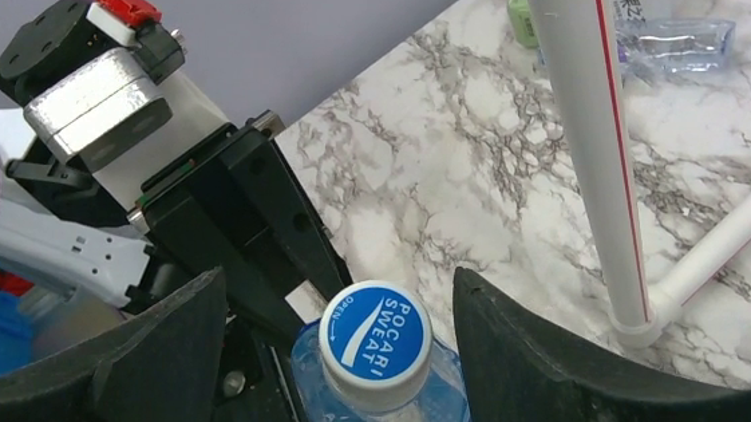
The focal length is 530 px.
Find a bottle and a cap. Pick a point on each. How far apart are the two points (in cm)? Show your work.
Bottle: at (379, 385), depth ≈ 12.8 cm
Cap: at (374, 327), depth ≈ 13.3 cm
Offset across the image ≈ 1.3 cm
Depth offset = 13.3 − 12.8 = 0.5 cm
Distance = √(offset across the image² + depth offset²) = √(1.3² + 0.5²) = 1.4 cm
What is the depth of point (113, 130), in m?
0.180
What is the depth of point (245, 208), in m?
0.239
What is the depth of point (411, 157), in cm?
65.3
